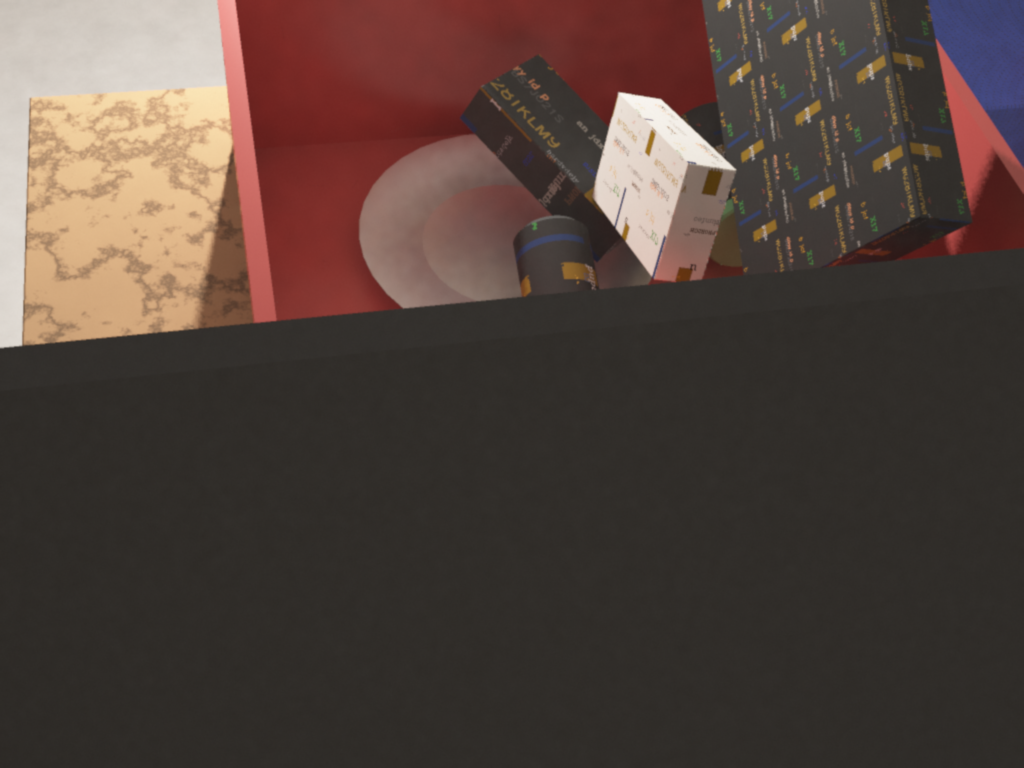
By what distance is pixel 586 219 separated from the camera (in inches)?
40.64

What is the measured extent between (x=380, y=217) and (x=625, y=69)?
0.919 feet

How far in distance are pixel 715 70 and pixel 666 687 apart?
53.5 cm

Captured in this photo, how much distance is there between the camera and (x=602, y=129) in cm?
107.4

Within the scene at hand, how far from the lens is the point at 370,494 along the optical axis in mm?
536

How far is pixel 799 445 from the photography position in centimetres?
58.0

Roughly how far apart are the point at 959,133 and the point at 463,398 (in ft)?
2.267

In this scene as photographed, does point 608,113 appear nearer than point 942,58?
No

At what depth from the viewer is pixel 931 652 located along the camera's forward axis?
832mm

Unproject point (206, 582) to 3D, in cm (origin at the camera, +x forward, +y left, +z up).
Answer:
(56.4, 13.9, -9.0)

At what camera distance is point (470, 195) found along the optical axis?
1.128 m

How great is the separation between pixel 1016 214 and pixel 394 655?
2.003 ft

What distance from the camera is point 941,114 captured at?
2.875ft

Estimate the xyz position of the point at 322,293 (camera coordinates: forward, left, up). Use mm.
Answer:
(1043, 160, 76)

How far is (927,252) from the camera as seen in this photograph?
109.2cm

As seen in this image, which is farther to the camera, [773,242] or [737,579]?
[773,242]
